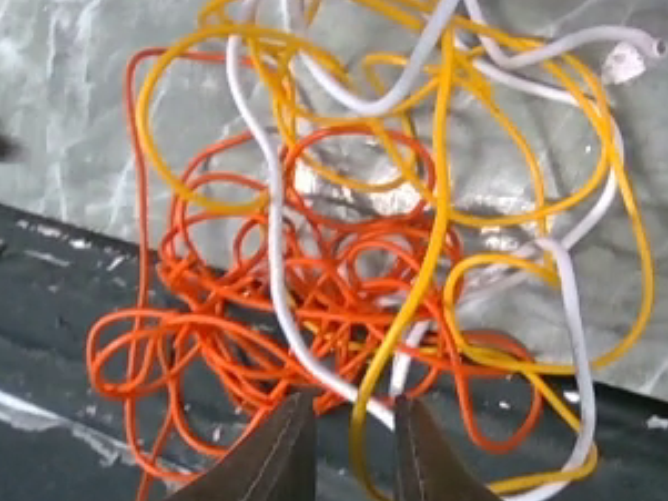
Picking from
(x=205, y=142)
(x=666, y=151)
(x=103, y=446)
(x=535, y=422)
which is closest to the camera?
(x=666, y=151)

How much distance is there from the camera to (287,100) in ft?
0.728

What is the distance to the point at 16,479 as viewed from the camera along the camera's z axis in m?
0.309

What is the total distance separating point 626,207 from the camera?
0.635ft

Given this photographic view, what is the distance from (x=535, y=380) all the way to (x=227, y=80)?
11.5 cm

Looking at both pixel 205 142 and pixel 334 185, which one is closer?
pixel 334 185

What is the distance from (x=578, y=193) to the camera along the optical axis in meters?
0.195

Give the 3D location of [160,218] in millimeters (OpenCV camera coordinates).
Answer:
(-51, -9, 261)

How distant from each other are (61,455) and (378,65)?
0.565 ft

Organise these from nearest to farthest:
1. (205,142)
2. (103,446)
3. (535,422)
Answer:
1. (535,422)
2. (205,142)
3. (103,446)

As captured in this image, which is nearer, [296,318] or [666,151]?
[666,151]

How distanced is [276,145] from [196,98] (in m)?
0.032

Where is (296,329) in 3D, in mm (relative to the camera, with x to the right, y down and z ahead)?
(-9, 19, 205)

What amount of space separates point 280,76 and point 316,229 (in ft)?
0.127

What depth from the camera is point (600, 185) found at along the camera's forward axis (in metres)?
0.196

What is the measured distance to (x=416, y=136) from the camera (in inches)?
8.46

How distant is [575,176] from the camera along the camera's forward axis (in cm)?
19.8

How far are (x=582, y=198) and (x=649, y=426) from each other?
0.056 m

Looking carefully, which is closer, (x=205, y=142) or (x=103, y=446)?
(x=205, y=142)

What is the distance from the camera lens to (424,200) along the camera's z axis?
21.6cm

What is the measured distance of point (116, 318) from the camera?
27.1cm

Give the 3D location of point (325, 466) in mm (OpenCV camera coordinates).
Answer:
(-2, 61, 244)

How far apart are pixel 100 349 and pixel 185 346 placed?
0.036m
